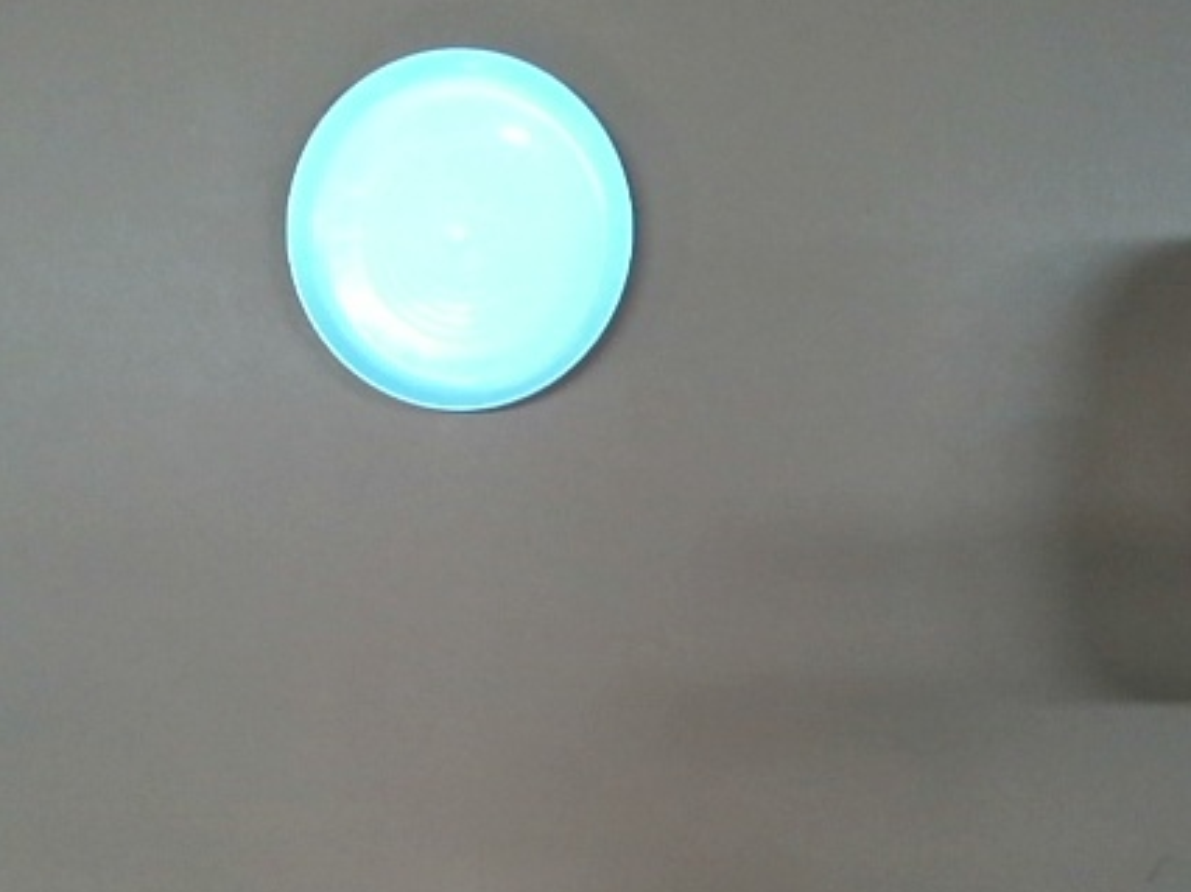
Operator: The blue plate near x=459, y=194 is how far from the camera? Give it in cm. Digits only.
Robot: 58.3
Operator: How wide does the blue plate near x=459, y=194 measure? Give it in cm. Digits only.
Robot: 18.5
